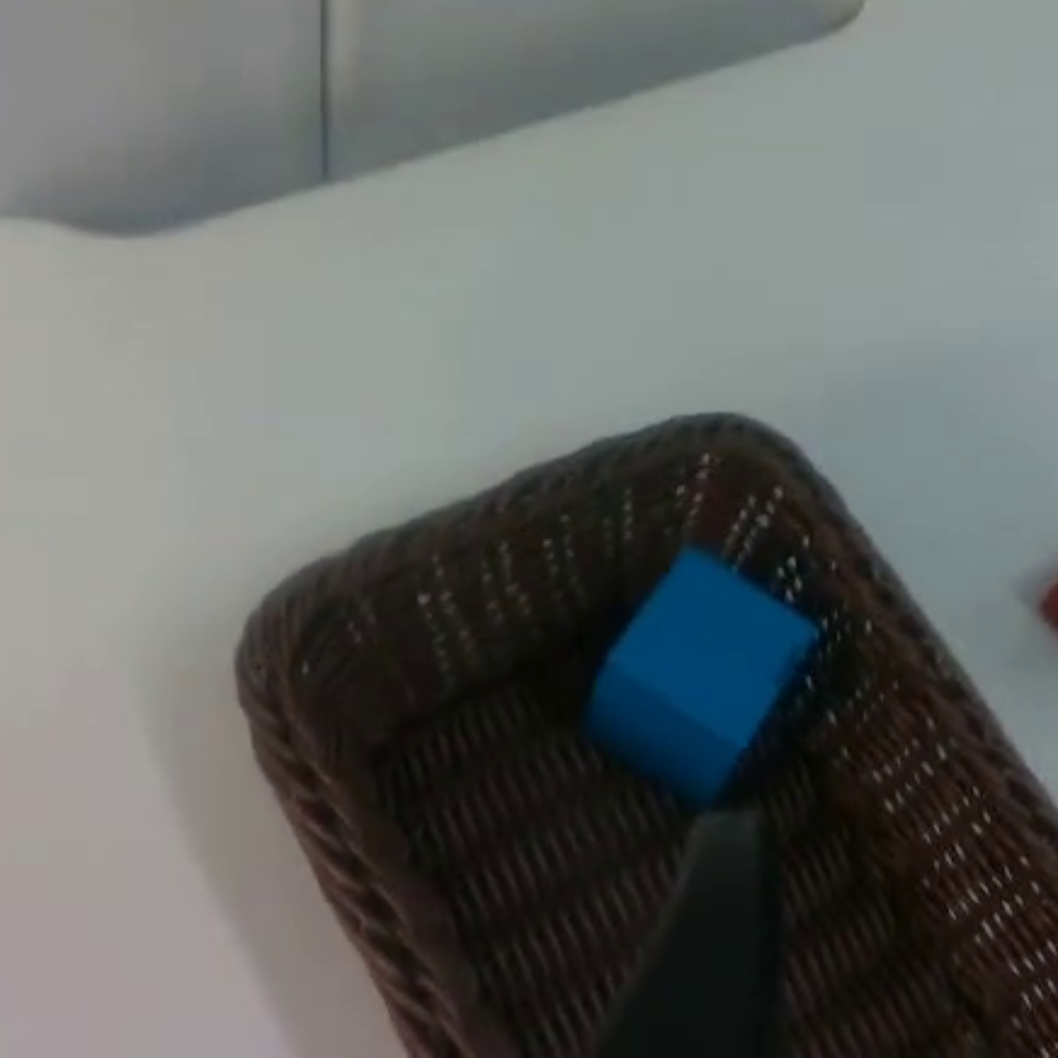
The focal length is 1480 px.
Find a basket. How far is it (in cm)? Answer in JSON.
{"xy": [355, 622], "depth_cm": 42.3}
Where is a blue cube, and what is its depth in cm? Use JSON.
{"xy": [702, 673], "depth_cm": 43.3}
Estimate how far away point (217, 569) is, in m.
0.500
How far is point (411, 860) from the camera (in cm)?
44.7
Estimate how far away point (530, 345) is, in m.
0.573
